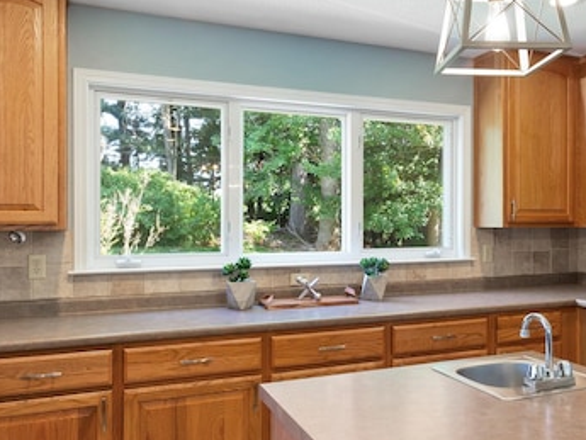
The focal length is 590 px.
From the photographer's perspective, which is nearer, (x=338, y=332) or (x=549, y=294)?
(x=338, y=332)

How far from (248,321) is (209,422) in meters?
0.44

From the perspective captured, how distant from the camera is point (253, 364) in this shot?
2.59 m

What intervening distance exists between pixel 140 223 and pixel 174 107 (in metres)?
0.63

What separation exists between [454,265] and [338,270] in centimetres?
79

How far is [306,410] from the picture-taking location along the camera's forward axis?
1449mm

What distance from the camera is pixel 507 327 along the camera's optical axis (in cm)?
299

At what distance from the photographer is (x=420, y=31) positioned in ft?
10.3

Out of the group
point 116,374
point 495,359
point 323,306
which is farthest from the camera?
point 323,306

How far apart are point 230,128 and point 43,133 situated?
957 mm

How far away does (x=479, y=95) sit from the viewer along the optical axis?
3.61 meters

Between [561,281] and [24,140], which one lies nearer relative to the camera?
[24,140]

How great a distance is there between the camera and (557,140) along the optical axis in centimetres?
346

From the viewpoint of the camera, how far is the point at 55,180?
8.69 feet

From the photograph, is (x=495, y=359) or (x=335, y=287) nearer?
(x=495, y=359)

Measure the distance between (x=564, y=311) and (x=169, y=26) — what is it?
2.62 metres

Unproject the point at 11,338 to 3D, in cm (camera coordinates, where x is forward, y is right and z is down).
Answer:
(236, -105, 45)

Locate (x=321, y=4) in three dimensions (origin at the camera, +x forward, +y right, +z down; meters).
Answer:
(2.81, 0.15, -1.03)

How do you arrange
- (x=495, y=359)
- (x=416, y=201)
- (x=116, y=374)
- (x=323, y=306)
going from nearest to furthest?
1. (x=495, y=359)
2. (x=116, y=374)
3. (x=323, y=306)
4. (x=416, y=201)

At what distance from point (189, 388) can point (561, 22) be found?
1.99 m

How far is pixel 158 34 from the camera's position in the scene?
3.08m

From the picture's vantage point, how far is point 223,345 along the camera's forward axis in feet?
8.40

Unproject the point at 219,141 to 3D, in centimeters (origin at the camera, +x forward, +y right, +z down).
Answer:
(326, -38, -42)
